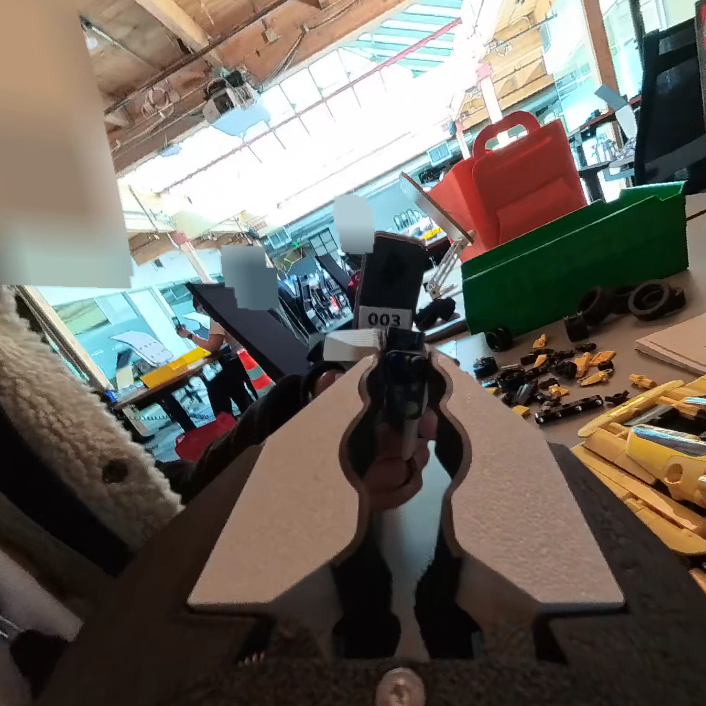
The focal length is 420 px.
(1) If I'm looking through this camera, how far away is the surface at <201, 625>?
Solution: Approx. 0.060 meters.
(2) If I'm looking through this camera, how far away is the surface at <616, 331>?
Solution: Approx. 0.432 meters.
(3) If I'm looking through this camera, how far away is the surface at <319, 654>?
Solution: Approx. 0.054 meters.
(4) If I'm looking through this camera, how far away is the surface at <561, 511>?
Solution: Approx. 0.070 meters.
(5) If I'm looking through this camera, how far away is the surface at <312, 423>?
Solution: Approx. 0.102 meters.
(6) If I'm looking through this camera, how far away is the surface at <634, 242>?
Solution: Approx. 0.498 meters.
